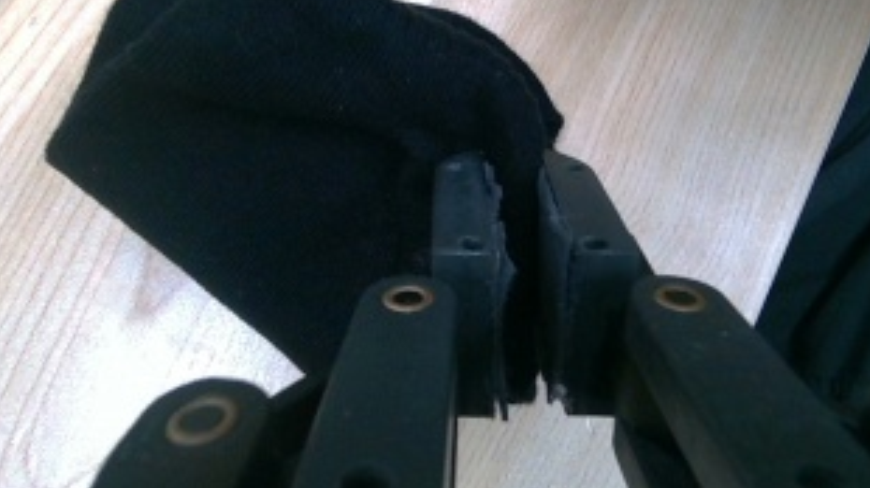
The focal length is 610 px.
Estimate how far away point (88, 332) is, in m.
0.137
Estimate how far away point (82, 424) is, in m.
0.134
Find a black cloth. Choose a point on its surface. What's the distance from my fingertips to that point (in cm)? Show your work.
Where the fingertips would meet: pixel (498, 208), depth ~ 11.4 cm
Black cloth: pixel (282, 93), depth ~ 8.9 cm
Forward = object depth - fingertip depth = 8.9 - 11.4 = -2.5 cm
Right of the fingertips ~ -3.4 cm
Down from the fingertips ~ -1.8 cm
Straight-line distance = sqrt(forward**2 + right**2 + down**2) = sqrt((-2.5)**2 + (-3.4)**2 + (-1.8)**2) = 4.6 cm
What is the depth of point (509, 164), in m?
0.093
